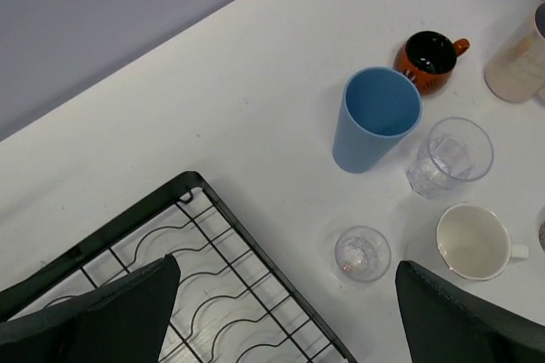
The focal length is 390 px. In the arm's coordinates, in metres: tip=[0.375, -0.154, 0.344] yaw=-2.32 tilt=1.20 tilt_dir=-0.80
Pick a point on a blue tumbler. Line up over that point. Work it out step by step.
Blue tumbler: pixel (380, 109)
Going straight down, the gripper lands at: (265, 322)
Error right in the image: about 0.129 m
Error up in the image: about 0.249 m
Image right, in the arm's axes = (cos(yaw), sin(yaw)) = (cos(-2.32), sin(-2.32)) = (-0.681, -0.732)
Image up, in the arm's axes = (-sin(yaw), cos(yaw)) = (0.732, -0.681)
Move = error right * image right + error up * image up = 0.129 * (-0.681, -0.732) + 0.249 * (0.732, -0.681) = (0.094, -0.264) m
New position = tip + move = (0.375, -0.154) + (0.094, -0.264) = (0.469, -0.418) m
Distance to move = sqrt(0.094^2 + (-0.264)^2) = 0.280 m
Lined up before the move (within 0.02 m)? 0.280 >= 0.02, so no
